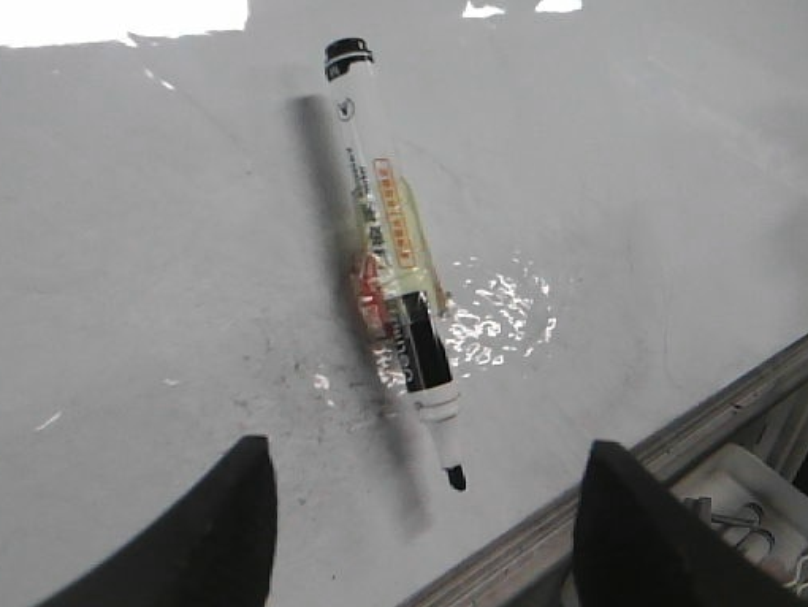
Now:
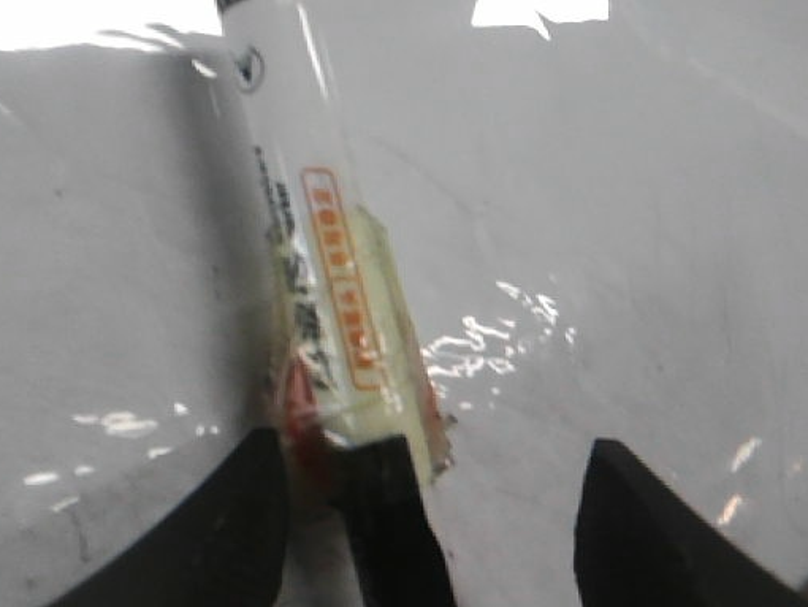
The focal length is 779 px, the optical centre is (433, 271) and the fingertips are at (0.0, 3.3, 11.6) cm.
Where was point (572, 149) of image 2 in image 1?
[525, 142]
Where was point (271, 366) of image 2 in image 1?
[356, 261]
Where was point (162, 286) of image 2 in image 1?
[296, 220]
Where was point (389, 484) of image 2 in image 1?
[417, 313]
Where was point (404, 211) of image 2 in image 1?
[421, 182]
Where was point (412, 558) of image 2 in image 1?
[429, 347]
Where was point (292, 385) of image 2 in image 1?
[367, 268]
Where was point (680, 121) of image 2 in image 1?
[604, 121]
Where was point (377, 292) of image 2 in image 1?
[411, 221]
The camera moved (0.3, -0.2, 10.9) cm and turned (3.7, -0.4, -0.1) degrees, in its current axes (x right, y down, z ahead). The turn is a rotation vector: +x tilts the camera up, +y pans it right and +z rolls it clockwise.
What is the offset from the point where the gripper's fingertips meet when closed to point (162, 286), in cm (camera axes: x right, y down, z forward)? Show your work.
In image 1: (296, 220)
Lens distortion: small
Corrected for the turn = (296, 220) rotated by (-3.7, 0.4, 0.1) degrees = (302, 270)
Disparity in x = 302 - 162 = 140 px
Pixels from centre = 302 - 433 = -131 px
Depth = (focal length · move right - pixels from centre · move ahead) / disparity = (779 · 0.3 - (-131) · 10.9) / 140 = (233.7 - (-1427.9)) / 140 = 1661.6 / 140 = 11.9 cm
Right of the camera = (x - centre x) · depth / focal length = (162 - 433) · 11.9 / 779 = -4.1 cm
Down from the camera = (y - centre y) · depth / focal length = (286 - 271) · 11.9 / 779 = 0.2 cm
Offset = (right, down, depth) - fingertips = (-4.1, 0.2, 11.9) - (0.0, 3.3, 11.6) = (-4.1, -3.1, 0.3) cm
If I closed now, would that point be between the fingertips? no
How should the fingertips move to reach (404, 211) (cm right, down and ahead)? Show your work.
In image 1: (421, 182)
Lens distortion: small, but the shift is too small to rely on once the turn is undone
Estimated depth ≈ 16.0 cm
Right of the camera = (x - centre x) · depth / focal length = (404 - 433) · 16.0 / 779 = -0.6 cm
Down from the camera = (y - centre y) · depth / focal length = (211 - 271) · 16.0 / 779 = -1.2 cm
Offset = (right, down, depth) - fingertips = (-0.6, -1.2, 16.0) - (0.0, 3.3, 11.6) = (-0.6, -4.5, 4.4) cm
If I closed now, would that point be between the fingertips? no
